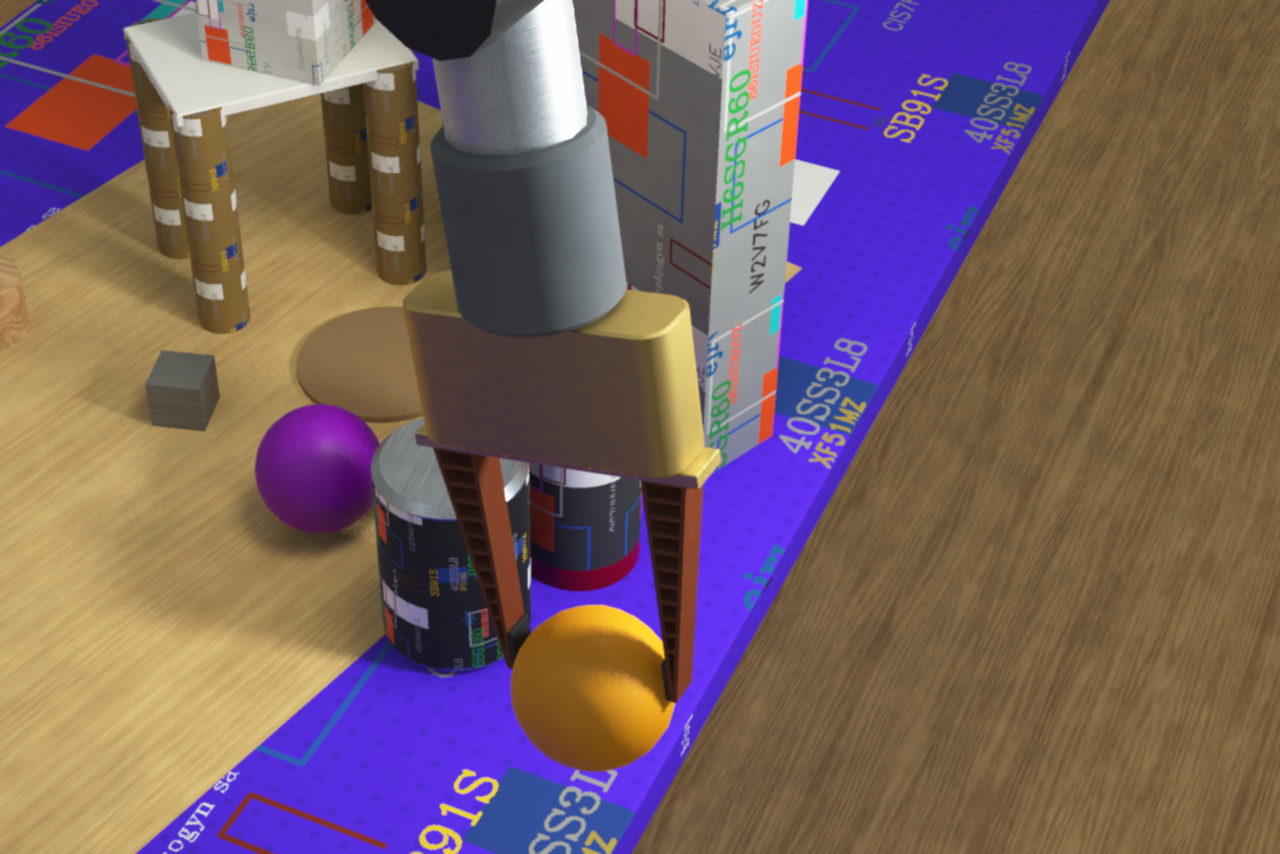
For the point at (160,689) versus the coaster at (362,366), the deeper object is the coaster at (362,366).
The z-distance from the camera to the block at (182,390) is 117.8 centimeters.
The straight-line distance between the coaster at (362,366) and the block at (182,390) is 10.8 centimeters.
The actual distance between the point at (104,622) and the ball at (317,468) is close to 13.1 centimeters.
Comparing the point at (447,511) with the point at (984,729), the nearer to the camera is the point at (447,511).
